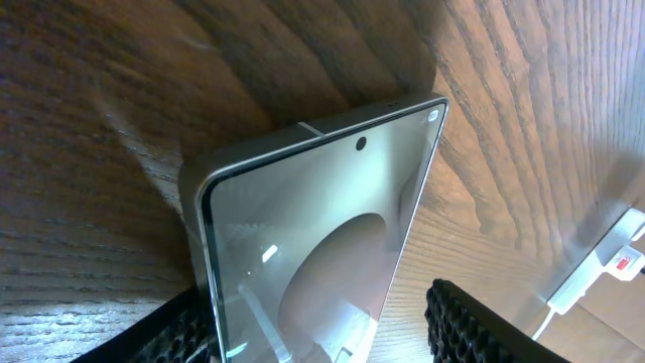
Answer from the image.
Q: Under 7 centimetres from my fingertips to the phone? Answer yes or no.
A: Yes
